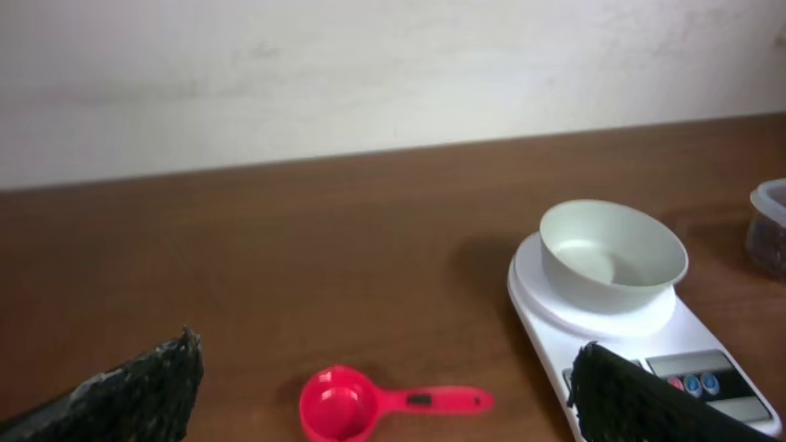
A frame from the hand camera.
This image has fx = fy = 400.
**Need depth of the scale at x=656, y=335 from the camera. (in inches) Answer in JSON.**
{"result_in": 13.4}

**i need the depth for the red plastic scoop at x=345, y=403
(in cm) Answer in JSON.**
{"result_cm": 31.3}

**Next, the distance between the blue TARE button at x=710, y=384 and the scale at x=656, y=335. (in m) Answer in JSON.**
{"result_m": 0.048}

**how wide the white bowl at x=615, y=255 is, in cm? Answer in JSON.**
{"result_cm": 11.8}

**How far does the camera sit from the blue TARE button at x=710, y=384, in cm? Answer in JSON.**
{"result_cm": 31.0}

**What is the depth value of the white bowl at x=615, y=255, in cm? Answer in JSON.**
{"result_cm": 39.3}

